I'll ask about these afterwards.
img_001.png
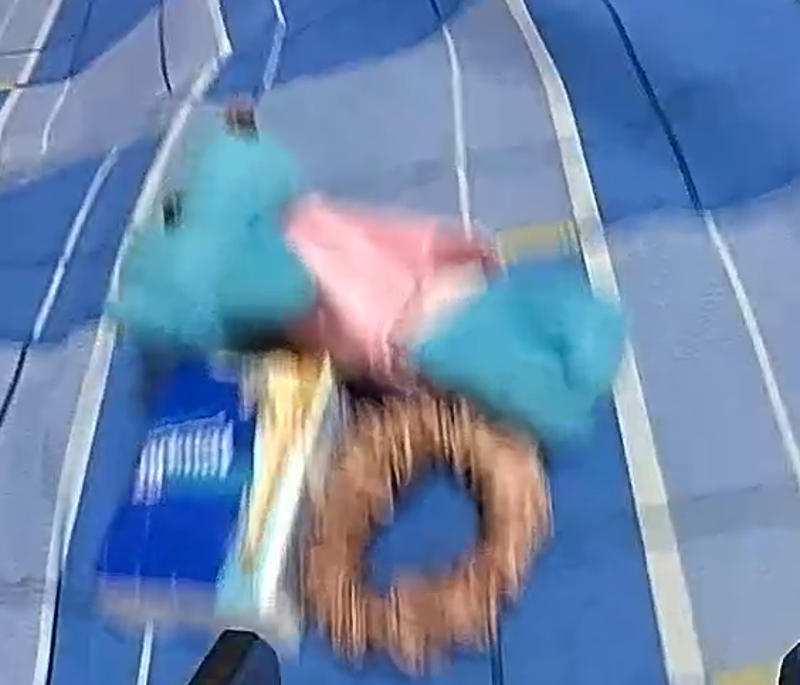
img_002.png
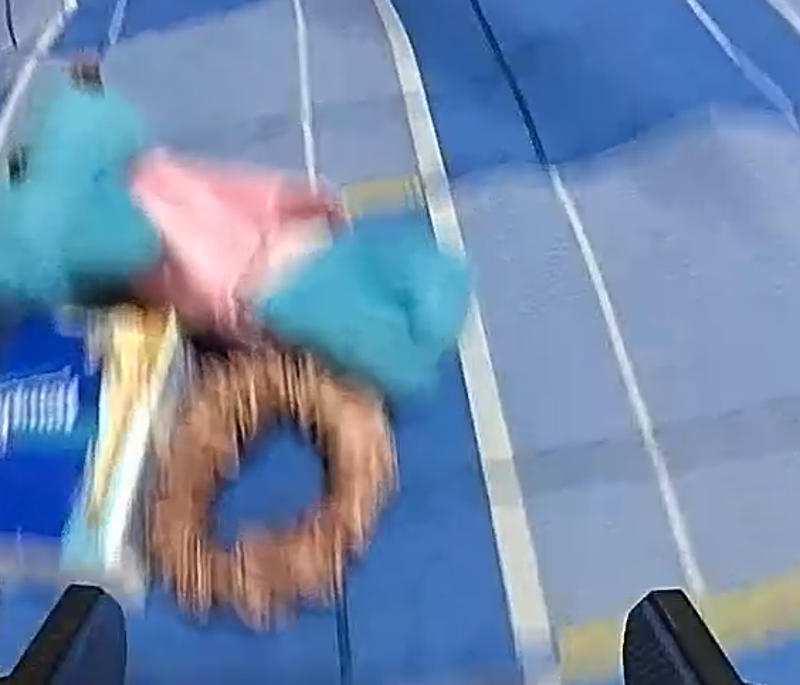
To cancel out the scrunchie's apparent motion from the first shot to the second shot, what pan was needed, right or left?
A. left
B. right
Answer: A. left
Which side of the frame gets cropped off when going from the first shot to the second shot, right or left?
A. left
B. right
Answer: A. left
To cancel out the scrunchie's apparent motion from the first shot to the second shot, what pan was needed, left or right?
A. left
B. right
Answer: A. left
